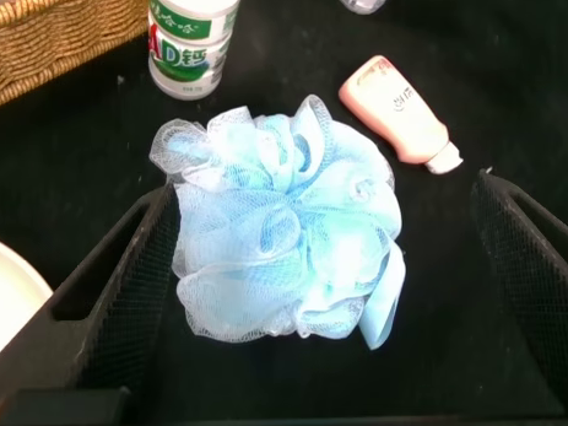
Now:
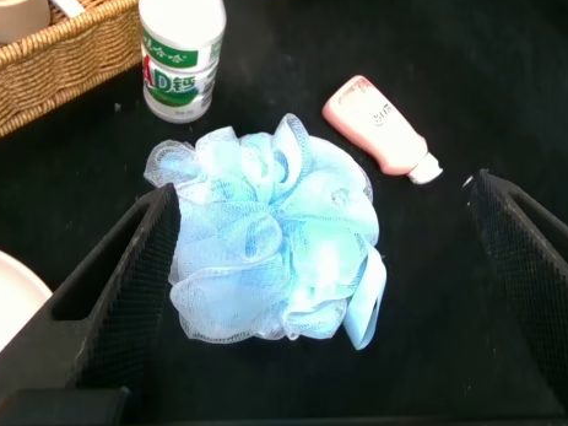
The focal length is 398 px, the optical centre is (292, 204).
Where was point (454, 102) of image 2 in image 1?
[476, 88]
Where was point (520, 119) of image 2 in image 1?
[543, 108]
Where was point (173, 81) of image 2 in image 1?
[182, 54]
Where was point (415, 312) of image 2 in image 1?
[428, 308]
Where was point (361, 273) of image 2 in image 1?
[381, 270]
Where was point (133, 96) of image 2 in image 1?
[137, 69]
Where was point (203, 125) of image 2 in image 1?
[212, 104]
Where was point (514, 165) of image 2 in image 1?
[535, 156]
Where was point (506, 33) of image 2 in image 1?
[532, 16]
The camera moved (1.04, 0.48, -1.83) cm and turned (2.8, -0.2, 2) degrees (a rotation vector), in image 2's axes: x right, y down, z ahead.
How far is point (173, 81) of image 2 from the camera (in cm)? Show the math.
Same point in image 1: (182, 54)
Lens distortion: small
Corrected for the turn = (182, 54) rotated by (-2.8, 0.2, -2) degrees = (181, 80)
Disparity in x = 181 - 173 = 8 px, too small to triangulate
Estimated depth ~ 26.4 cm
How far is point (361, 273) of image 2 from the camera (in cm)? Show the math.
Same point in image 1: (381, 270)
Lens distortion: small
Corrected for the turn = (381, 270) rotated by (-2.8, 0.2, -2) degrees = (386, 287)
Disparity in x = 386 - 361 = 25 px
Pixels from centre = 386 - 292 = 94 px
Depth = (focal length * move right - pixels from centre * move ahead) / disparity = (398 * 1.04 - 94 * (-1.83)) / 25 = (413.92 - (-172.02)) / 25 = 585.94 / 25 = 23.4 cm
